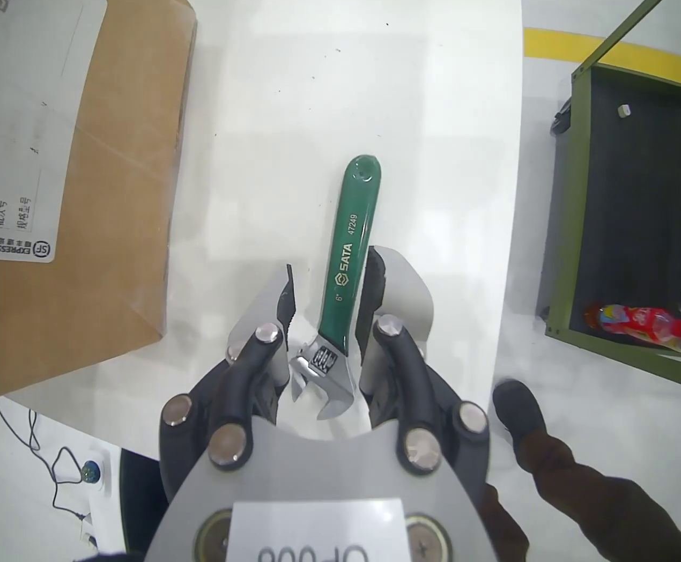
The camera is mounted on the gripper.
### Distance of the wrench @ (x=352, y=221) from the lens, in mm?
144 mm

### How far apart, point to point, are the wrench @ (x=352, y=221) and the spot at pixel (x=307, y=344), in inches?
3.2 in

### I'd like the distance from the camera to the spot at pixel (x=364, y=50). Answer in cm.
15.2 cm

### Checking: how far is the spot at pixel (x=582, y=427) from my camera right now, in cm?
70.4 cm

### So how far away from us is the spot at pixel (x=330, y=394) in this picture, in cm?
15.3 cm

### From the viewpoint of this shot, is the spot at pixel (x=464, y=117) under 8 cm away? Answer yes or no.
No

